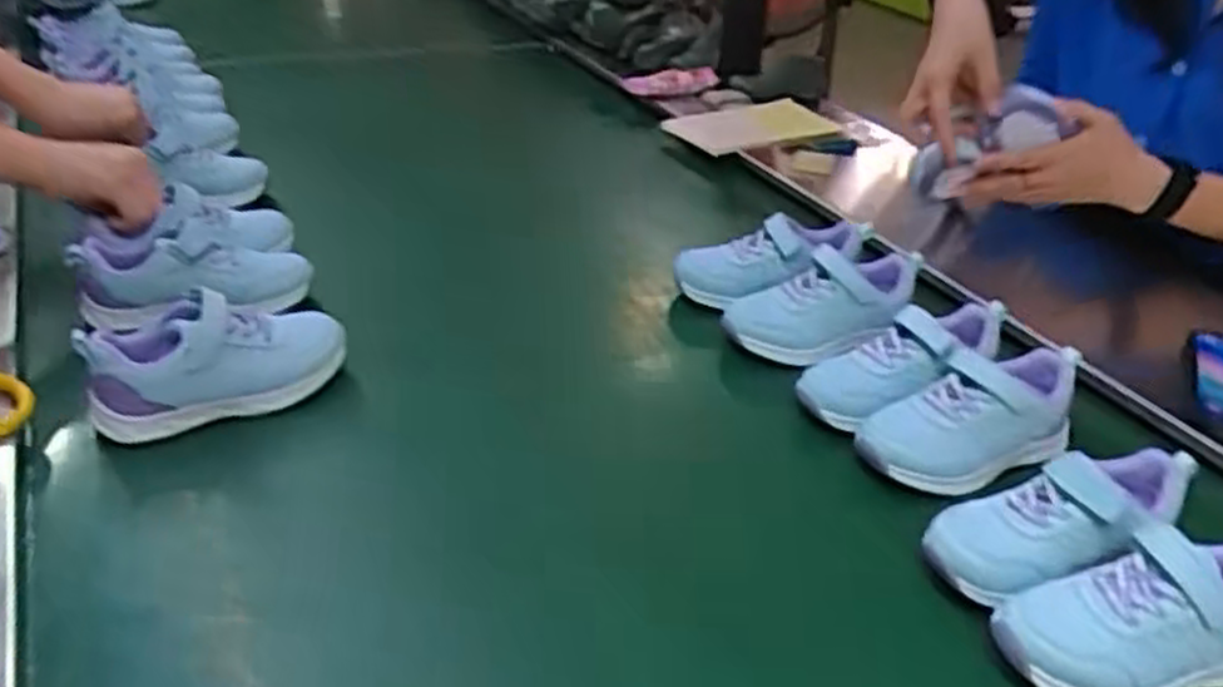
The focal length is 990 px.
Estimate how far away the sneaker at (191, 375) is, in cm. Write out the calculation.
Edge pixels: (87, 391), (344, 328)
Physical size parallel to the image plane ≈ 19.0 cm
Size in the image = sqrt((344 - 87)^2 + (391 - 328)^2) = 265 px
Depth = focal length * physical size / size in the image = 990 * 19.0 / 265 = 71.0 cm
